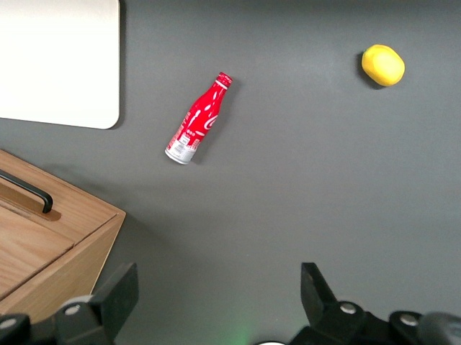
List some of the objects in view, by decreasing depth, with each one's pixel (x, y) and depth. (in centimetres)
- silver laptop: [60, 59]; 54.7 cm
- red bottle: [203, 113]; 50.7 cm
- yellow lemon: [380, 62]; 47.3 cm
- wooden drawer cabinet: [55, 256]; 41.0 cm

